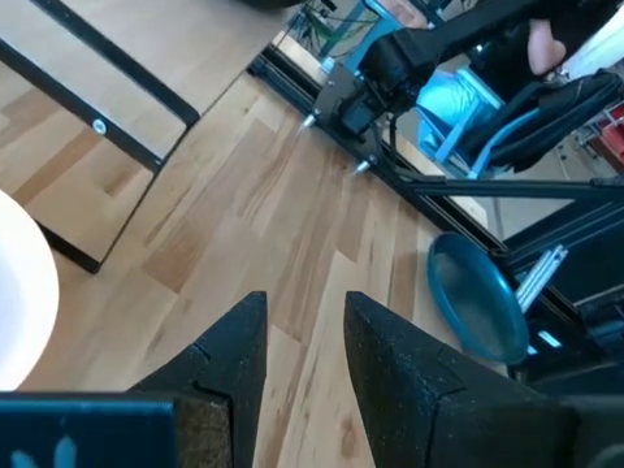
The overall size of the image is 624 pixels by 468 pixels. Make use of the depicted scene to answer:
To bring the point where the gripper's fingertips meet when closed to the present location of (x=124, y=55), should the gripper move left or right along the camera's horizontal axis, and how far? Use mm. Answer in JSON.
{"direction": "left", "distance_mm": 84}

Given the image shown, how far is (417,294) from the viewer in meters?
0.57

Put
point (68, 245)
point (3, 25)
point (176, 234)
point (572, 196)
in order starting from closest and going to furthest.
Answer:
1. point (3, 25)
2. point (68, 245)
3. point (176, 234)
4. point (572, 196)

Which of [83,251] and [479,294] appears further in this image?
[479,294]

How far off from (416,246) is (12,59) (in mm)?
549

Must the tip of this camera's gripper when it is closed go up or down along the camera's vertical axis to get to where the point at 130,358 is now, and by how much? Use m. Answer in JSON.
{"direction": "down", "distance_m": 0.070}

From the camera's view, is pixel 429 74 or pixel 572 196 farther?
pixel 572 196

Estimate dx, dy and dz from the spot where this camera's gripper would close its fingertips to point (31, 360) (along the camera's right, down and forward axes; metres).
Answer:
(-0.166, 0.055, 0.123)

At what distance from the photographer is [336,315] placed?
45.2cm

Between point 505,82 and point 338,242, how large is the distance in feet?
5.06

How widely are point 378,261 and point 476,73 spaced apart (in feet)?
4.88

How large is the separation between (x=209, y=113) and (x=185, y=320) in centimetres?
26.8

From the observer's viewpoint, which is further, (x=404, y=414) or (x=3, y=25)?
(x=3, y=25)

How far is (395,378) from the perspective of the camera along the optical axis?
0.07m

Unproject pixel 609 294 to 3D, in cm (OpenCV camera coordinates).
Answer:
(55.5, 11.4, 83.7)

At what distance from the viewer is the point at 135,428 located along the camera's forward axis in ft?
0.11

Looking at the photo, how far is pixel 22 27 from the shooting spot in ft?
0.63

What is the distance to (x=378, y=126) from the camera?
67.0 centimetres

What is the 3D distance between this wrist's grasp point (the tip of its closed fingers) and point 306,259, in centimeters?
35.8

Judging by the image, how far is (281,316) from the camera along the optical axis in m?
0.40

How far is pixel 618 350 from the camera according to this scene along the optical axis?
2.653 ft

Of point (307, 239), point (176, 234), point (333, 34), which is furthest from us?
point (333, 34)

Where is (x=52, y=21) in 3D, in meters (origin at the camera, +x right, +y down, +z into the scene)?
(-0.134, -0.110, 0.205)

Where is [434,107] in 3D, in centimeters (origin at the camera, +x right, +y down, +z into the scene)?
(52.3, -54.4, 186.6)

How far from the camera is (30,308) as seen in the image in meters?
0.25

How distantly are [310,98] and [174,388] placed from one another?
0.62 meters

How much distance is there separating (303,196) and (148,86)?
0.35 m
